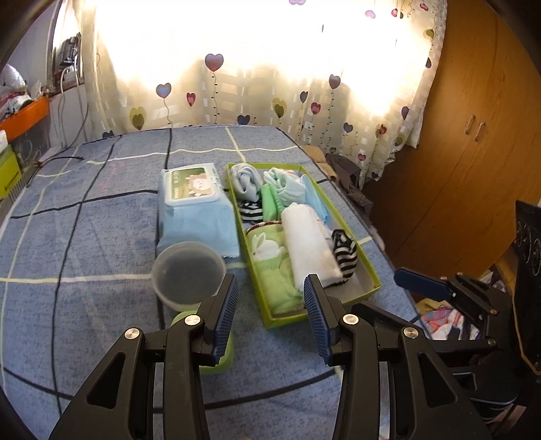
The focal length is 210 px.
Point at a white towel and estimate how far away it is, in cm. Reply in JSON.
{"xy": [310, 256], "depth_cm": 20.6}
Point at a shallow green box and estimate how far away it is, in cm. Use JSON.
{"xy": [369, 283], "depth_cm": 24.9}
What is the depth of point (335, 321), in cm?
7.5
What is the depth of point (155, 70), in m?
0.394
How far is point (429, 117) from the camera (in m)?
0.633
